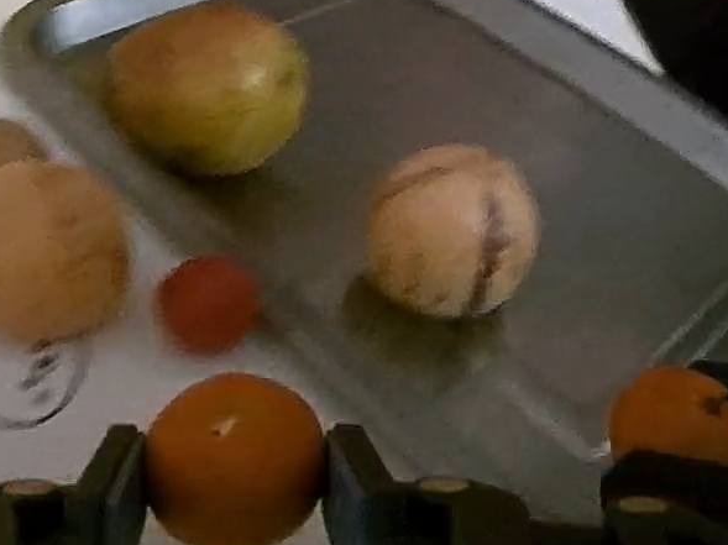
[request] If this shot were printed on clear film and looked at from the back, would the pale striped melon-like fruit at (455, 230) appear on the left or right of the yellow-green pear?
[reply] Left.
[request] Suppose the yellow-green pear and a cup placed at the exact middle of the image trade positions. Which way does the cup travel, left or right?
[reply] Left.
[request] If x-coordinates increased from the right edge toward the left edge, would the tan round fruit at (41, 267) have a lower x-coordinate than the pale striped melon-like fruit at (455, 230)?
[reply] No.
